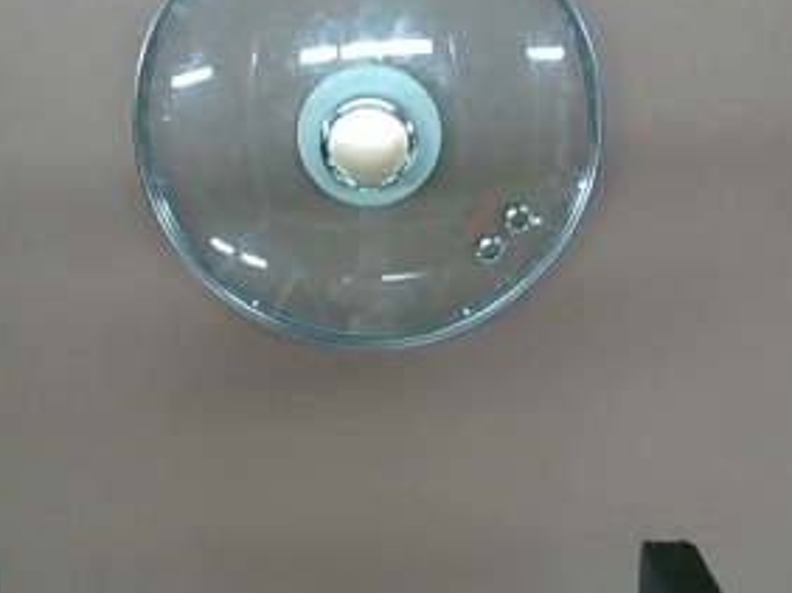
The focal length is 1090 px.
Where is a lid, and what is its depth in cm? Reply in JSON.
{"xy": [366, 127], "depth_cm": 54.0}
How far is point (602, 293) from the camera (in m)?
0.587
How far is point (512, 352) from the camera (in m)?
0.593
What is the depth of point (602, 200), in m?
0.578
